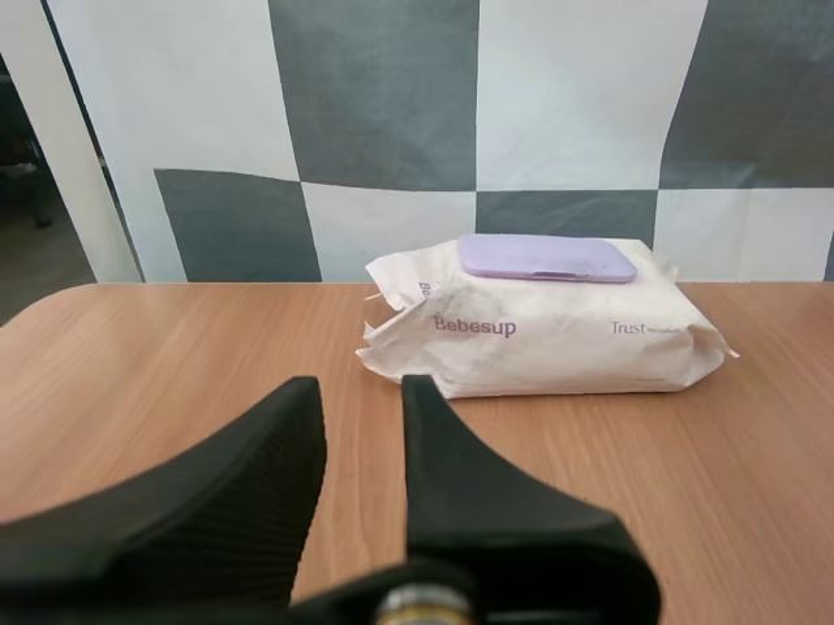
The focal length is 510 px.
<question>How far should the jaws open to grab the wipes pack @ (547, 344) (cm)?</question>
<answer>10.6</answer>
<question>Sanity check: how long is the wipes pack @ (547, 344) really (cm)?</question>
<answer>18.2</answer>
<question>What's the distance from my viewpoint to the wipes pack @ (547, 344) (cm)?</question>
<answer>29.7</answer>
